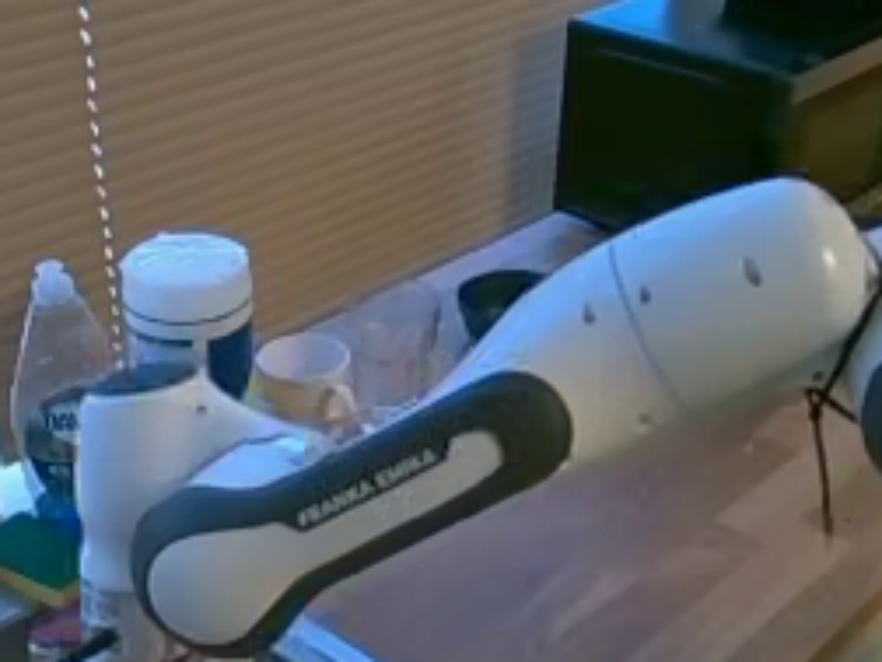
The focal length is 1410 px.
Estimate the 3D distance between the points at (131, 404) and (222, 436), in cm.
5.9
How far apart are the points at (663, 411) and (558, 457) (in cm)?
6.5
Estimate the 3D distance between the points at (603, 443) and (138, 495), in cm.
28.3
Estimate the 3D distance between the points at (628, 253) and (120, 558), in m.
0.360
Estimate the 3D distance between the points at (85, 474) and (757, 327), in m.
0.404
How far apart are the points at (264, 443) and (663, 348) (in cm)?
25.3
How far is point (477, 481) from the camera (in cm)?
73.6
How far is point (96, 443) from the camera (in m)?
0.858
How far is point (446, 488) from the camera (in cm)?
73.9
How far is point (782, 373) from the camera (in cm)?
75.5
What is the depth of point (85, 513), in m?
0.878
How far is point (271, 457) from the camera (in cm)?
83.8
